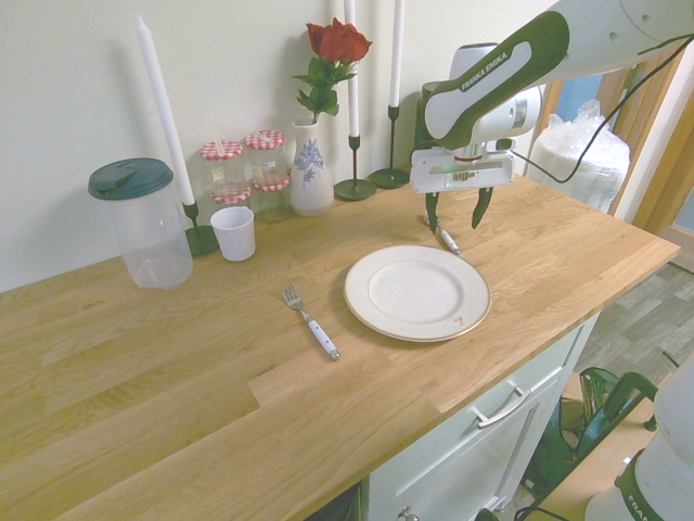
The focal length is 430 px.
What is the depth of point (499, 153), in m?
0.779
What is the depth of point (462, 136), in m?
0.612
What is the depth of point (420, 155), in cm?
78.5
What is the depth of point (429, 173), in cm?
79.7
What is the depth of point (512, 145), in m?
0.769
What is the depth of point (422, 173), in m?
0.792
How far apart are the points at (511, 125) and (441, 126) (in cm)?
10.8
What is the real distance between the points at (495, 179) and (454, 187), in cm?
7.9
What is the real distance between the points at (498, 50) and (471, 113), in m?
0.083
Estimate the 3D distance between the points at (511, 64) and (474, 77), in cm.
5.9
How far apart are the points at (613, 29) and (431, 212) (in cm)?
45.9
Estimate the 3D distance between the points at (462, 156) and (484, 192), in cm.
11.6
